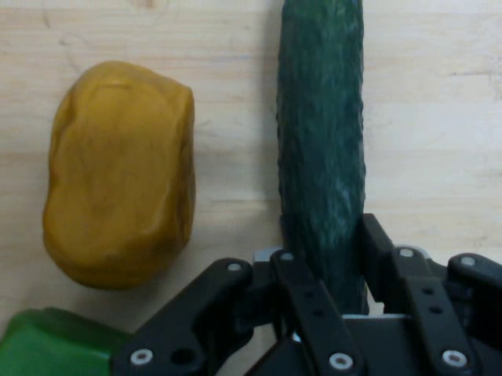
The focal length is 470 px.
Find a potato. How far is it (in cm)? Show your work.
Location: (118, 175)
Endpoints: (110, 289), (133, 64)
Size in pixels = √((133 − 110)² + (289 − 64)²) = 226 px
True size ≈ 9.2 cm
Depth = focal length × true size / size in pixels = 470 × 9.2 / 226 = 19.1 cm
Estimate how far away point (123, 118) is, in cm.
18.5
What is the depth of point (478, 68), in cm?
24.4
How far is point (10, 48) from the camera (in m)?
0.23
